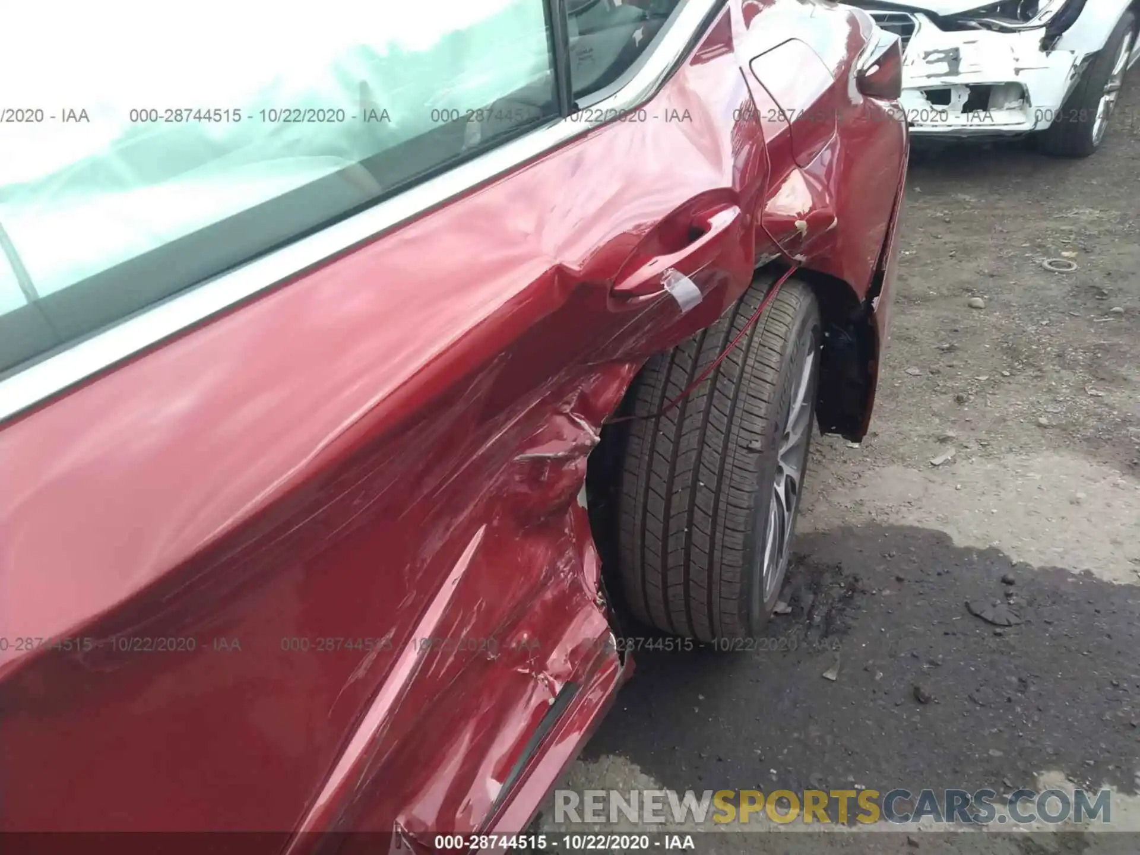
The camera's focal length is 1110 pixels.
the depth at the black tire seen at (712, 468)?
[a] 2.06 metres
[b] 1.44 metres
a
